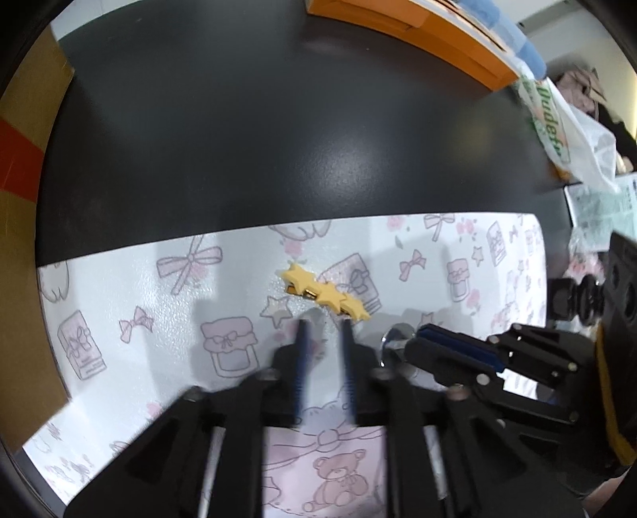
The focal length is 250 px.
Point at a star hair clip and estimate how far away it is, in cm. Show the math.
Location: (325, 293)
Edge pixels: (281, 272), (367, 319)
Size in the image = √((367 − 281)² + (319 − 272)²) = 98 px
Real size ≈ 6.0 cm
Distance = focal length × real size ÷ size in the image = 250 × 6.0 ÷ 98 = 15.3 cm
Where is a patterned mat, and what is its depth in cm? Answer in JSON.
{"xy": [159, 318], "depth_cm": 11.7}
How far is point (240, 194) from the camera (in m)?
0.136
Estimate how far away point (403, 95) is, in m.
0.185
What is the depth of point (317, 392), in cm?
14.7
